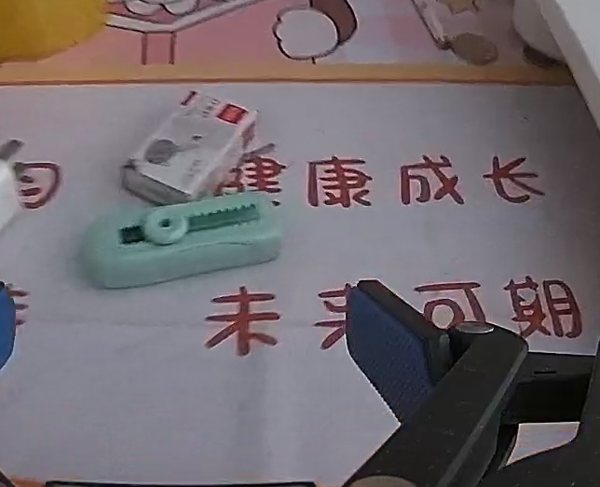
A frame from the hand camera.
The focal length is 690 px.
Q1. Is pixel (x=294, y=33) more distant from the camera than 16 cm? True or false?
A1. True.

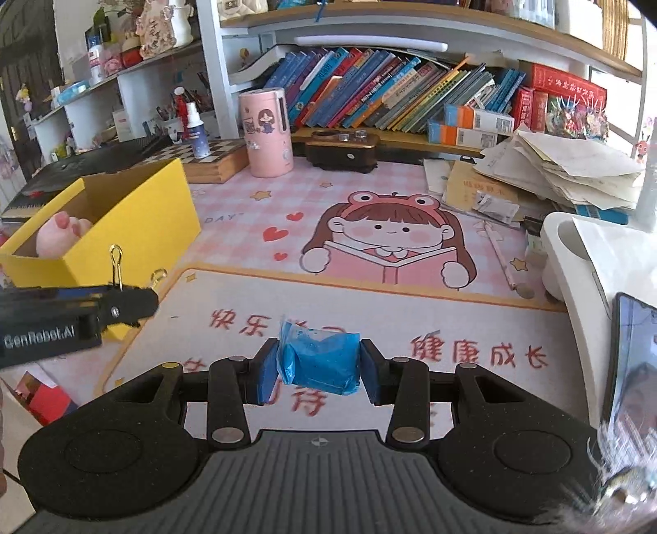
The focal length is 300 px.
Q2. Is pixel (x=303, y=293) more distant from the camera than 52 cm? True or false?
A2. False.

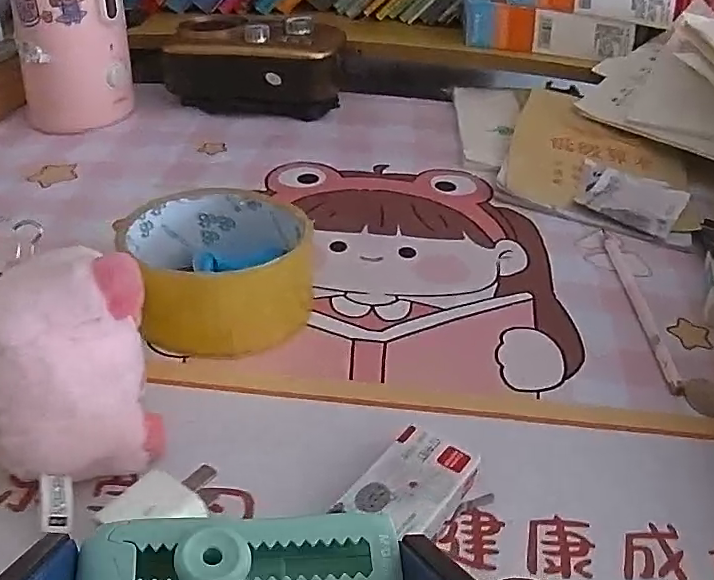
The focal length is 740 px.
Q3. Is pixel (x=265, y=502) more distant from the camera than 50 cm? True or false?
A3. False.

